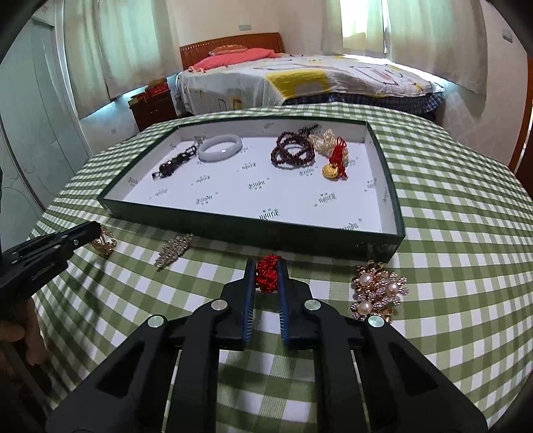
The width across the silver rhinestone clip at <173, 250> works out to 18mm.
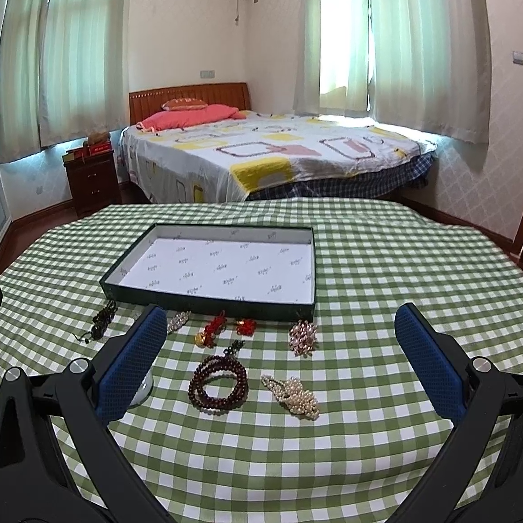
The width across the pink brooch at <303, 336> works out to 35mm.
